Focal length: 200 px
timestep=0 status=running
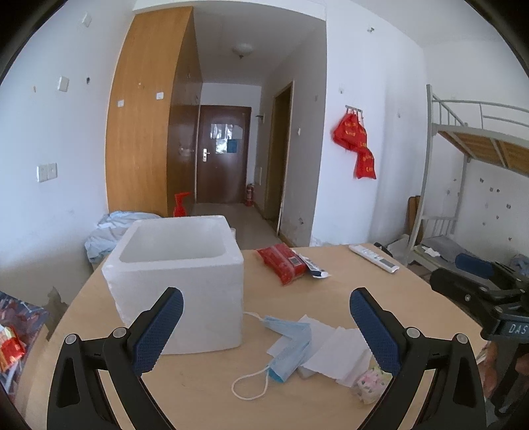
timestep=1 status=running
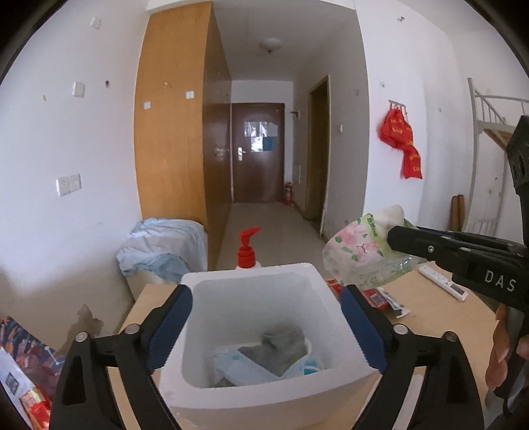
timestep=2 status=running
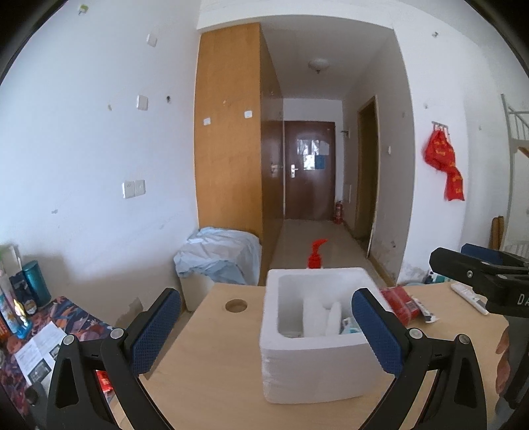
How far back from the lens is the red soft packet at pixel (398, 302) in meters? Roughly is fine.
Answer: 0.4 m
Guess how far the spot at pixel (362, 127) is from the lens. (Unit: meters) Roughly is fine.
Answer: 2.4 m
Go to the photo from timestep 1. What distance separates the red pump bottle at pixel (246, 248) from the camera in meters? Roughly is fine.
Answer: 0.3 m
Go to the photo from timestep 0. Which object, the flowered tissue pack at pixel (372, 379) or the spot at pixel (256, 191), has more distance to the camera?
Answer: the spot at pixel (256, 191)
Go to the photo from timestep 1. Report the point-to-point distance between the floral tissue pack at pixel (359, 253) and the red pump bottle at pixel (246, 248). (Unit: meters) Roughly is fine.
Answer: 0.2 m
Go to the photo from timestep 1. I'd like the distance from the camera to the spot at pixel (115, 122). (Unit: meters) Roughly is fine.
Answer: 0.9 m
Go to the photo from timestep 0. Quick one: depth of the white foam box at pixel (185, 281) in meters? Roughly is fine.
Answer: 0.2 m
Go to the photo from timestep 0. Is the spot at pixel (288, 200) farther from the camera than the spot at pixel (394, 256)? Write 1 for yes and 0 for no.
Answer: 1
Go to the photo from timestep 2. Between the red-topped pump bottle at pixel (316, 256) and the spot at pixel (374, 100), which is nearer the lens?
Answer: the red-topped pump bottle at pixel (316, 256)
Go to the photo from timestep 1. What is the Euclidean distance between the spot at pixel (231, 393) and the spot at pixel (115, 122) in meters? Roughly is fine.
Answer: 1.5 m
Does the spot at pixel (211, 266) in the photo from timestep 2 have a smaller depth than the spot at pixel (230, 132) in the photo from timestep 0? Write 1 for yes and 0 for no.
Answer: 1
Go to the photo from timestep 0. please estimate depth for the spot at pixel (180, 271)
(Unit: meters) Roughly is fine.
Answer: 0.2 m
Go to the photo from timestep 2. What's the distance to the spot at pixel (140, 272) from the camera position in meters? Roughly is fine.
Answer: 1.0 m
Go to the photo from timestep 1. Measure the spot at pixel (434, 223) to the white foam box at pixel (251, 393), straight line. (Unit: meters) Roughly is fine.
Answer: 2.4 m
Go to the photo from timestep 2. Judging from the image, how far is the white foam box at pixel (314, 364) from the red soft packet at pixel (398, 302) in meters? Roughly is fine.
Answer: 0.3 m
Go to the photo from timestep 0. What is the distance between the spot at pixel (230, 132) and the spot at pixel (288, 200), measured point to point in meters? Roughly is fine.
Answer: 2.2 m
